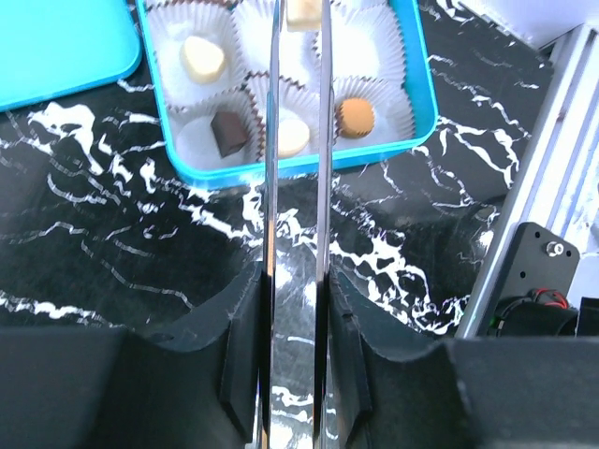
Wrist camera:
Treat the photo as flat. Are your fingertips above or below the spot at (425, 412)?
Above.
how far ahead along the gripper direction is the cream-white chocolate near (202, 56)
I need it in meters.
About 0.173 meters.
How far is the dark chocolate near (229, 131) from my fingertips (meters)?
About 0.143 meters.
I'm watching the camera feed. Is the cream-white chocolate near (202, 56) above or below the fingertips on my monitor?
Above.
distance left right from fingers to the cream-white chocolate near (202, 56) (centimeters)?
6.8 centimeters left.
